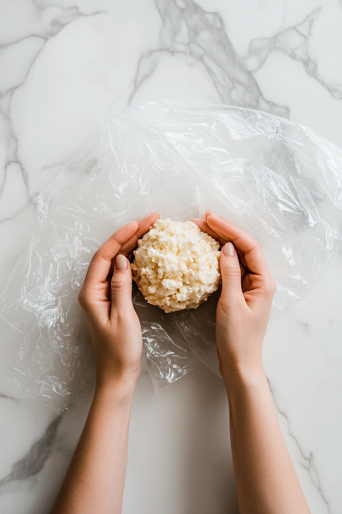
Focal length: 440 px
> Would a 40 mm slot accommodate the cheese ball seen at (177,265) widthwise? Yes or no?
no
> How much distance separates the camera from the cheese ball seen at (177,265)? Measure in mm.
around 446 mm
